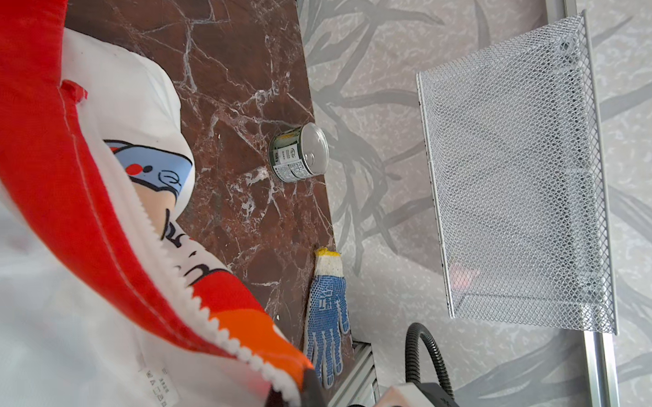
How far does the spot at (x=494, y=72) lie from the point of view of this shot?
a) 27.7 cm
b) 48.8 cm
b)
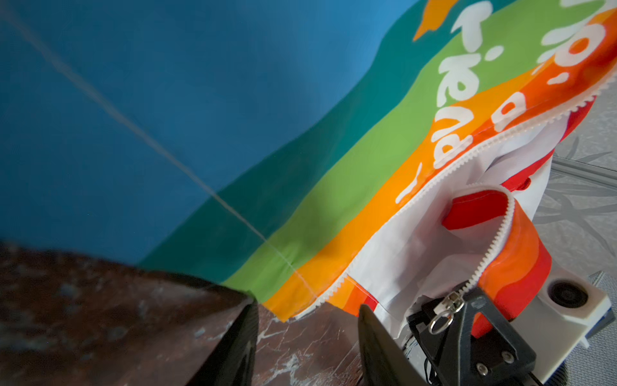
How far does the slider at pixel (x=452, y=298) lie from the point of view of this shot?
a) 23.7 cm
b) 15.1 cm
b)
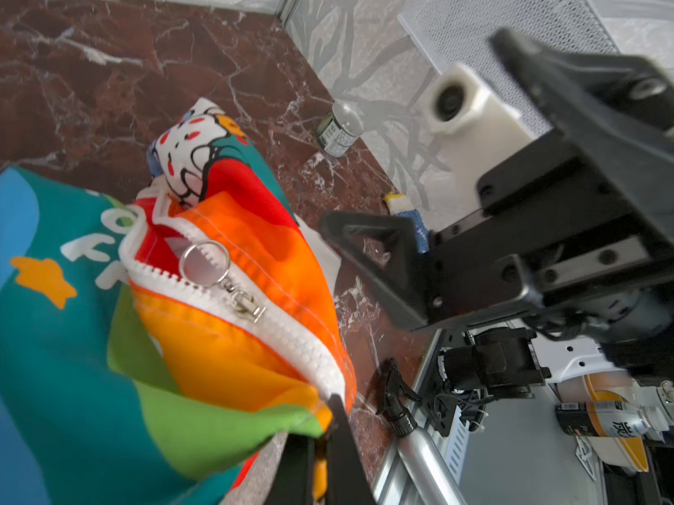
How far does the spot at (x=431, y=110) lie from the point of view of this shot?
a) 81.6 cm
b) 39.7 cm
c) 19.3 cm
c)
